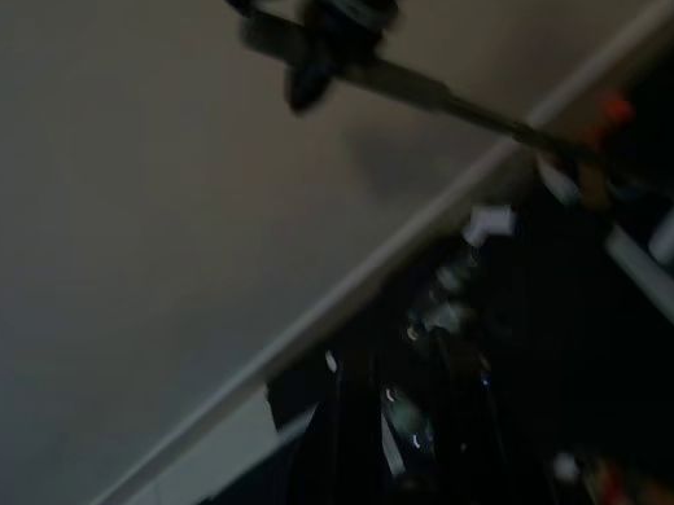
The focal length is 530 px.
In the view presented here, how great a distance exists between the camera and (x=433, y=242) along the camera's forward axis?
1.114m

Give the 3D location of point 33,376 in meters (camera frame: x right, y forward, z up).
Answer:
(-0.650, 1.134, -0.265)

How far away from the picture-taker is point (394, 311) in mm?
1172

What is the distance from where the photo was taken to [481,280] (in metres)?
1.057

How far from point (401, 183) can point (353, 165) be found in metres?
0.112

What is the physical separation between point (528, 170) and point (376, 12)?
708 mm

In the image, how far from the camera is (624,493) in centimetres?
79.1

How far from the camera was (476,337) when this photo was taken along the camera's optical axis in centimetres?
102.5

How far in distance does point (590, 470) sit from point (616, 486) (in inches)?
1.66

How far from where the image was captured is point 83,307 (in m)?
0.999

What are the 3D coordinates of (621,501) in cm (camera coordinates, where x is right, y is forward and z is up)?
(43.2, 78.4, -37.9)

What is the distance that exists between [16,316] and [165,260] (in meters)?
0.298

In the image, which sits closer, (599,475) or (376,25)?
(376,25)

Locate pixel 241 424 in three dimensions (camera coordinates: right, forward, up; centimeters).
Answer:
(-25.8, 143.4, -46.5)

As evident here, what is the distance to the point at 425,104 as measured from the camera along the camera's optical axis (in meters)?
0.479

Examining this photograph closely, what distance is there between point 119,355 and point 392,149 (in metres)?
0.746

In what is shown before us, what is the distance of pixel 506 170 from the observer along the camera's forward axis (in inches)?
38.95

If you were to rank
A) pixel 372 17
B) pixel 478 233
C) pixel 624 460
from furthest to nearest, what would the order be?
1. pixel 478 233
2. pixel 624 460
3. pixel 372 17

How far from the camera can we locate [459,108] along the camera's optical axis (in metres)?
0.493

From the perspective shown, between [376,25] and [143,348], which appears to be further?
[143,348]

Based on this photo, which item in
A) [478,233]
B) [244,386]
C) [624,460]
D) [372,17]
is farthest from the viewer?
[244,386]

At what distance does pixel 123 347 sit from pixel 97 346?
5.3 cm

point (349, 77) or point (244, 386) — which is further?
point (244, 386)
